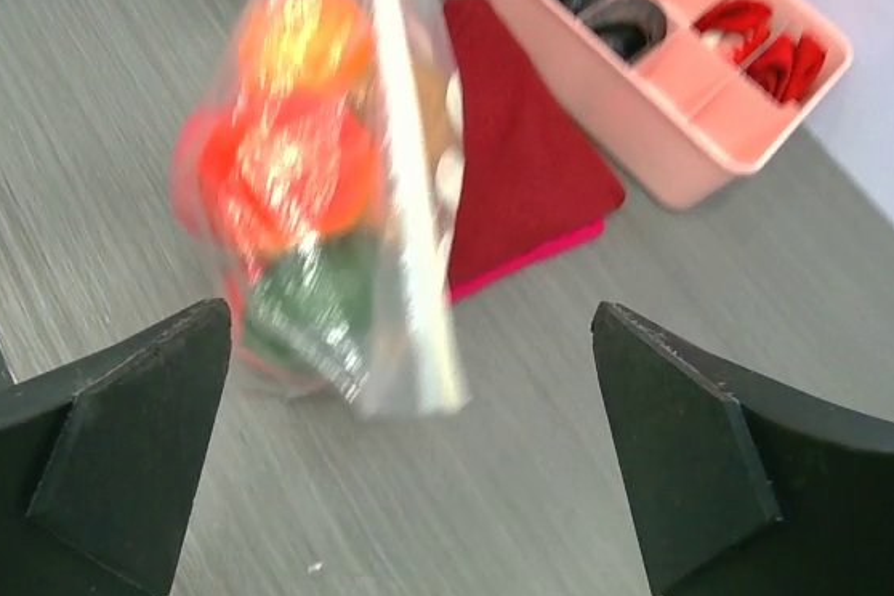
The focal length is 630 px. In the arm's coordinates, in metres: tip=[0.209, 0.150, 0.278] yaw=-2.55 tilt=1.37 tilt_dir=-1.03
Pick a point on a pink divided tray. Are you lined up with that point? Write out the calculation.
Pink divided tray: pixel (627, 103)
Spot straight below the gripper: (307, 474)
Error right in the image ≈ 0.215 m
Error up in the image ≈ 0.272 m
Image right, in the arm's axes = (cos(yaw), sin(yaw)) = (cos(-2.55), sin(-2.55)) = (-0.830, -0.558)
Image up, in the arm's axes = (-sin(yaw), cos(yaw)) = (0.558, -0.830)
Move = error right × image right + error up × image up = 0.215 × (-0.830, -0.558) + 0.272 × (0.558, -0.830) = (-0.027, -0.346) m
Goal = tip + move = (0.209, 0.150) + (-0.027, -0.346) = (0.182, -0.196) m
Length of the move = √((-0.027)² + (-0.346)²) = 0.347 m
Lined up (within 0.02 m)? 0.347 ≥ 0.02, so no
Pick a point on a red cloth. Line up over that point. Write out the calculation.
Red cloth: pixel (540, 188)
Spot straight below the gripper: (307, 474)
Error right in the image ≈ 0.149 m
Error up in the image ≈ 0.200 m
Image right, in the arm's axes = (cos(yaw), sin(yaw)) = (cos(-2.55), sin(-2.55)) = (-0.830, -0.558)
Image up, in the arm's axes = (-sin(yaw), cos(yaw)) = (0.558, -0.830)
Move = error right × image right + error up × image up = 0.149 × (-0.830, -0.558) + 0.200 × (0.558, -0.830) = (-0.012, -0.249) m
Goal = tip + move = (0.209, 0.150) + (-0.012, -0.249) = (0.197, -0.099) m
Length of the move = √((-0.012)² + (-0.249)²) = 0.249 m
Lined up already (within 0.02 m)? 0.249 ≥ 0.02, so no
